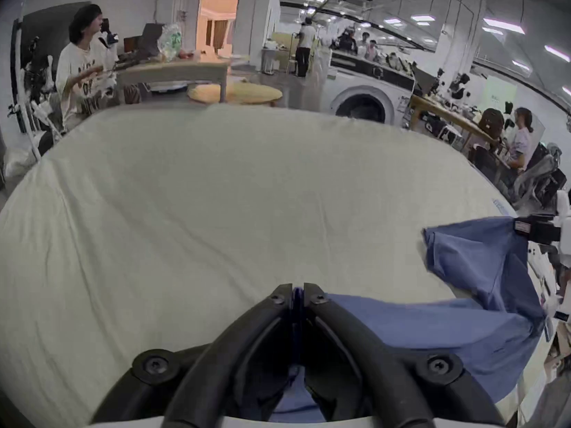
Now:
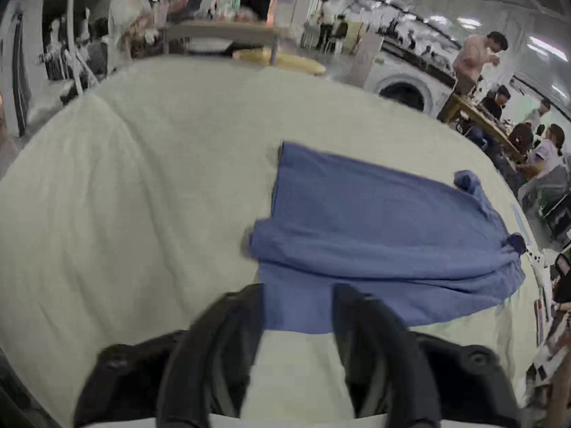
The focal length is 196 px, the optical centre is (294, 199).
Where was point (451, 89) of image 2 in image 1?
[411, 91]
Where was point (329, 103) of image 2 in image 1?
[271, 138]
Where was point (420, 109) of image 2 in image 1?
[380, 120]
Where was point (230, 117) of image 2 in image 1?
[159, 180]
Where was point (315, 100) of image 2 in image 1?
[255, 139]
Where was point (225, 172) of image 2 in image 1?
[148, 251]
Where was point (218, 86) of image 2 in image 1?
[156, 141]
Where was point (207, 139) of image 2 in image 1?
[134, 213]
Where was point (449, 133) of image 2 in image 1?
[414, 139]
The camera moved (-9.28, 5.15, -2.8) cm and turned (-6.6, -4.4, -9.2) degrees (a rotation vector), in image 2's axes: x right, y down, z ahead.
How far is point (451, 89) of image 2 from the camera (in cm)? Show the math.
In image 1: (411, 91)
Lens distortion: too large to triangulate
Depth ≈ 88.2 cm
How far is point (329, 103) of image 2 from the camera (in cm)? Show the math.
In image 1: (271, 138)
Lens distortion: too large to triangulate
Depth ≈ 52.4 cm
